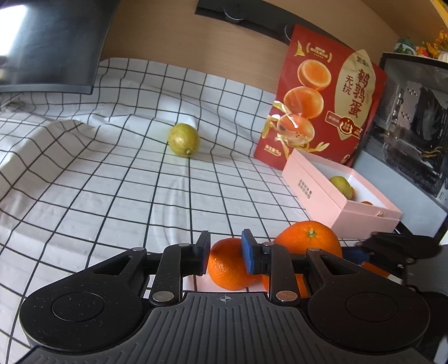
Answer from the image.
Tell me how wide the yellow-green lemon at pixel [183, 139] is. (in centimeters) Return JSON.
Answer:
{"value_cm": 6.1}
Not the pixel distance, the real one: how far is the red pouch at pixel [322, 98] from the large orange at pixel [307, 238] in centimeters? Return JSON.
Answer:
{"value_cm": 37.4}
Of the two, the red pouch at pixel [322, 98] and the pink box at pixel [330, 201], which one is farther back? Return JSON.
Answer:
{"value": "red pouch"}
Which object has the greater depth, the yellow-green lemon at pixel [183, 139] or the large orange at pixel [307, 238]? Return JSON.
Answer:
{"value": "yellow-green lemon"}
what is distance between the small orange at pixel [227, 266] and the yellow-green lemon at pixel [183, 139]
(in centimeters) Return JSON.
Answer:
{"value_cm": 26.2}
